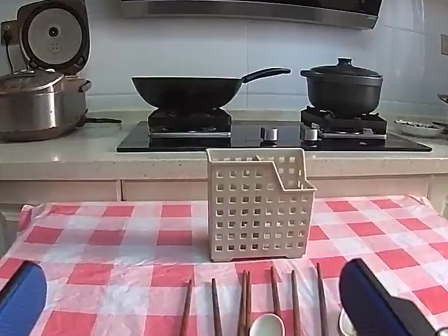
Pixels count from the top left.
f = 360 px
Prompt: Locate a black pot and estimate the distance from the camera (cm). Return JSON.
Response: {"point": [342, 85], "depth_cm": 88.6}

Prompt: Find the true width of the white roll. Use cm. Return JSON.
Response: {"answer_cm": null}

Prompt: Find a kitchen counter and give the pixel. Return JSON.
Response: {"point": [56, 155]}

